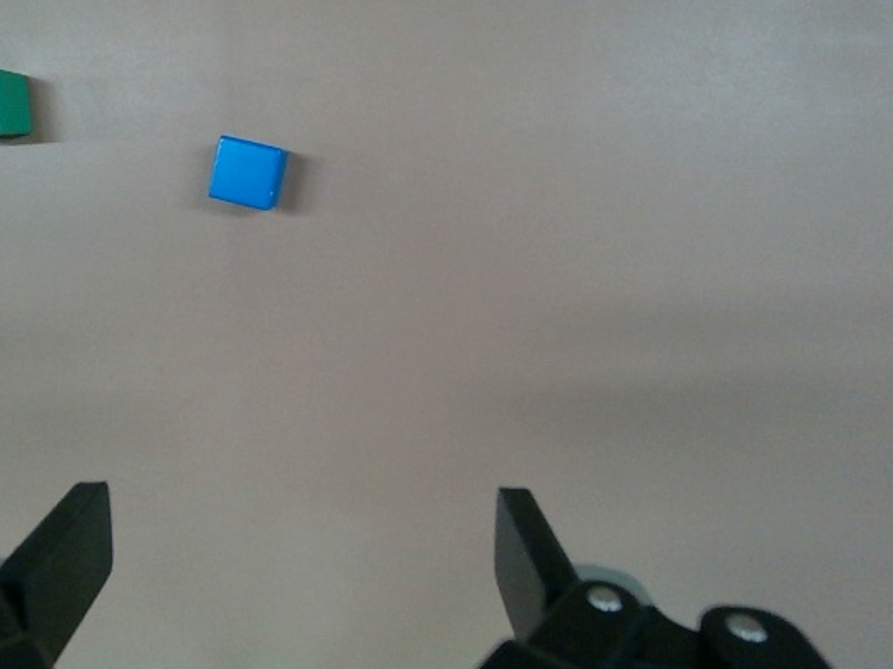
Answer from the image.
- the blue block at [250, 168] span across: 0.053 m
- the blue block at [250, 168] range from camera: 0.512 m
